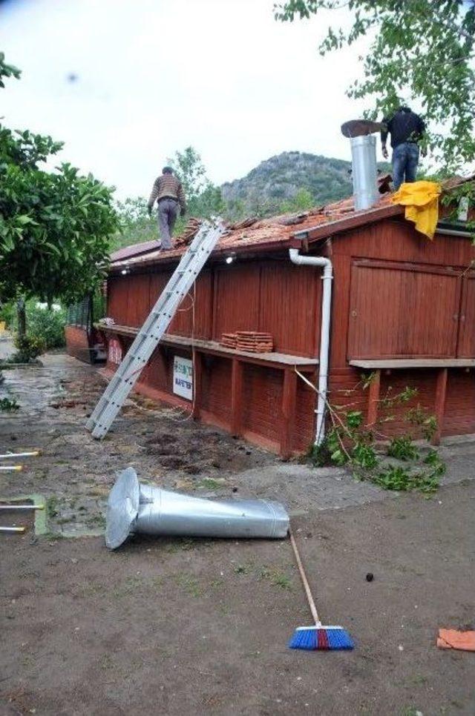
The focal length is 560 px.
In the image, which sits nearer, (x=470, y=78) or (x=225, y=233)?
(x=470, y=78)

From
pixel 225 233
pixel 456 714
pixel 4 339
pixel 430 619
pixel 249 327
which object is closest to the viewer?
pixel 456 714

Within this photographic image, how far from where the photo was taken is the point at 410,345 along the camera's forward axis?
862cm

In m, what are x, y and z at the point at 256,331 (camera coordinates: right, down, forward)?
(0.31, -0.43, 9.14)

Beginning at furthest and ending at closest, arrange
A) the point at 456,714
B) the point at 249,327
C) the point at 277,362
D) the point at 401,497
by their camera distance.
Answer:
1. the point at 249,327
2. the point at 277,362
3. the point at 401,497
4. the point at 456,714

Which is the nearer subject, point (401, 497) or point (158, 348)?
point (401, 497)

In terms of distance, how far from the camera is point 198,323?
435 inches

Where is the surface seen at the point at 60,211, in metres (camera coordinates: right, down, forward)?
(-2.12, -1.75, 6.74)

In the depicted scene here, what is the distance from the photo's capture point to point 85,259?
26.2 ft

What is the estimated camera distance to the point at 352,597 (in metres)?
4.39

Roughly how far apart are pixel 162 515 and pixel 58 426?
5515 millimetres

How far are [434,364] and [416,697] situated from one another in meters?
6.01

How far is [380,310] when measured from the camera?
27.1ft

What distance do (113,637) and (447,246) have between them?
24.6 ft

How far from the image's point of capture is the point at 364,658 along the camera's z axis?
361 cm

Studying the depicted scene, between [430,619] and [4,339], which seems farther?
[4,339]

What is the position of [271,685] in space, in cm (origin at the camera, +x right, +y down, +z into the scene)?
(20, 194, 333)

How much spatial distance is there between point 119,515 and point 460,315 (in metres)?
6.56

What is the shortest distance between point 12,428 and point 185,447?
329cm

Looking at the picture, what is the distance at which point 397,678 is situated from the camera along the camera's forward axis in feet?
11.2

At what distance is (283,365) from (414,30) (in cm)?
478

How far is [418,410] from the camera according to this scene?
7980 millimetres

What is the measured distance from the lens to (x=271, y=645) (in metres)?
3.73
